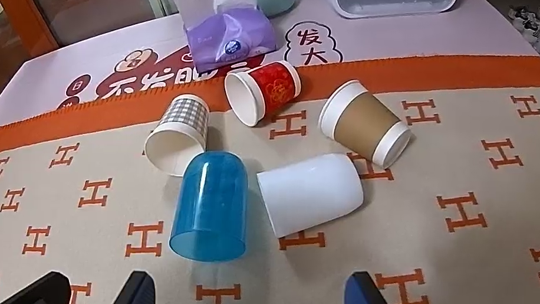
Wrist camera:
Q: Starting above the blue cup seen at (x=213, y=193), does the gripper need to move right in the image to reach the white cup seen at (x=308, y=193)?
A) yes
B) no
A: A
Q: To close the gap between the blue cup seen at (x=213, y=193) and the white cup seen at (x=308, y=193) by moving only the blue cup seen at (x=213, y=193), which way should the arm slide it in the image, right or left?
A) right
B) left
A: A
